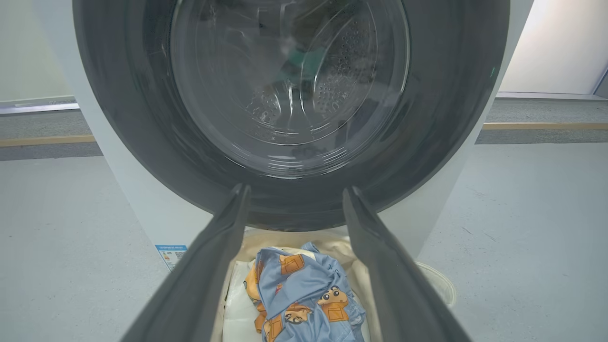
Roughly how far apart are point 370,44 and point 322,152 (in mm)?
167

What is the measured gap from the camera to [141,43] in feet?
0.881

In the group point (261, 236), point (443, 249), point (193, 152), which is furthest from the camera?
point (443, 249)

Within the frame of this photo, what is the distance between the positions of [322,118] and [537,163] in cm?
115.7

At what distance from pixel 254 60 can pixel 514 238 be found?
84.2 cm

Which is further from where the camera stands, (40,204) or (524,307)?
(40,204)

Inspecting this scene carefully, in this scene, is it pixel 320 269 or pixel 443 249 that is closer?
pixel 320 269

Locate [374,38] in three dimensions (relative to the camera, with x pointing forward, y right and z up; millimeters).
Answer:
(279, 88, 156)

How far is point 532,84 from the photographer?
1.259 meters

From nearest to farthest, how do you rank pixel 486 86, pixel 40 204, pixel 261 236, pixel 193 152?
pixel 486 86, pixel 193 152, pixel 261 236, pixel 40 204

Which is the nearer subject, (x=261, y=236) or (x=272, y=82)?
(x=272, y=82)

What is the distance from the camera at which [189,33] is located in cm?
28.3

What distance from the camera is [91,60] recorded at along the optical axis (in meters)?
0.256

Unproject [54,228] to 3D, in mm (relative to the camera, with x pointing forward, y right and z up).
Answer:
(739, -820, -204)

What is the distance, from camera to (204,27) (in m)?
0.284

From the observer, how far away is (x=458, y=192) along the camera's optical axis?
32.24 inches

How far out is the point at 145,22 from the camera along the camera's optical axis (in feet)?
0.841

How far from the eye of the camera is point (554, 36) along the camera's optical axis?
1107mm

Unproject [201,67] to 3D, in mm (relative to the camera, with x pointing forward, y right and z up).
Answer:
(313, -135, 134)

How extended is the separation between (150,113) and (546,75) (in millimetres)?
1864

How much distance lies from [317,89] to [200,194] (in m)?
0.240

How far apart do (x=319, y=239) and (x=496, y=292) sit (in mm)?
468

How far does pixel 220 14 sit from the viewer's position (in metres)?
0.278
